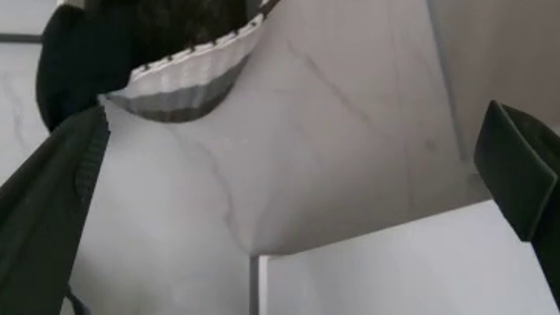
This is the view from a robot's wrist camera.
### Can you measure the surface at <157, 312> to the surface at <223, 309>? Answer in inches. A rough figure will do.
Roughly 5 in.

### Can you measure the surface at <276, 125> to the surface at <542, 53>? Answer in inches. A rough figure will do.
Roughly 24 in.

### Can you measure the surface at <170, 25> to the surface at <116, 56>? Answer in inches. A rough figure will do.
Roughly 21 in.

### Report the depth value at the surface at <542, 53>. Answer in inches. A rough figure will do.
The depth is 43 in.

